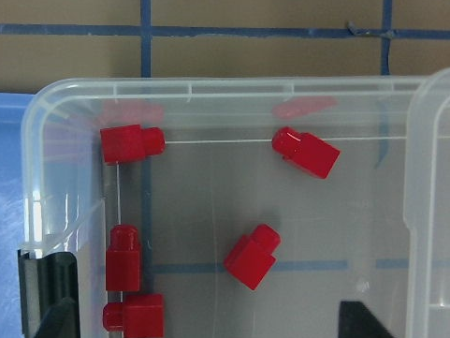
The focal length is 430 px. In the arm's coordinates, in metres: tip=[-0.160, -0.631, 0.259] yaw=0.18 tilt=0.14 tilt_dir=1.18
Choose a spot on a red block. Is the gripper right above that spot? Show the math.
Red block: at (137, 315)
Spot straight below the gripper: (164, 216)
Gap right in the picture ≈ -0.029 m
Gap up in the picture ≈ -0.084 m
Picture right, in the arm's axes = (cos(yaw), sin(yaw)) = (cos(0.18), sin(0.18)) = (0.984, 0.179)
Picture up, in the arm's axes = (-sin(yaw), cos(yaw)) = (-0.179, 0.984)
Move = gap right × picture right + gap up × picture up = -0.029 × (0.984, 0.179) + (-0.084) × (-0.179, 0.984) = (-0.014, -0.088) m
Goal = tip + move = (-0.160, -0.631) + (-0.014, -0.088) = (-0.174, -0.719) m
Length of the move = √((-0.014)² + (-0.088)²) = 0.089 m
Lined up (within 0.02 m)? 0.089 ≥ 0.02, so no
